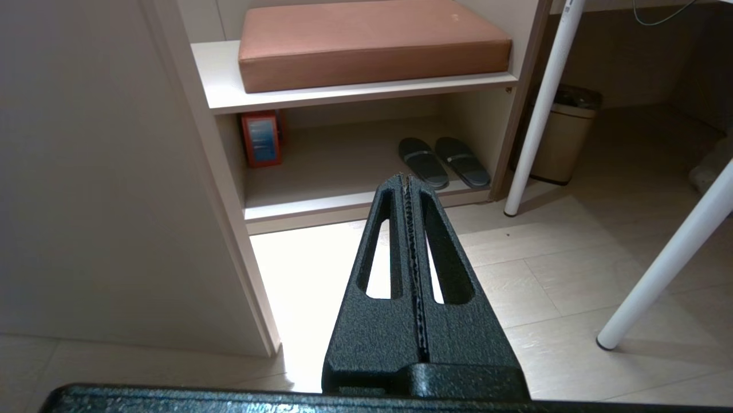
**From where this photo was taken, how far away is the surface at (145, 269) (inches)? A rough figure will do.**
26 in.

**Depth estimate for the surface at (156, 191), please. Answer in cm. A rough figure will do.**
54 cm.

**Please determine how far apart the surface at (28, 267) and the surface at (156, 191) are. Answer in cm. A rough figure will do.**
38 cm.

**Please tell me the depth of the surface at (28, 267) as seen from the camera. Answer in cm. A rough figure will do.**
69 cm.

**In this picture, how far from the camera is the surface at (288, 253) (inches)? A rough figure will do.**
42 in.

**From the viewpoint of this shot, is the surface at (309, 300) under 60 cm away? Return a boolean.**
False

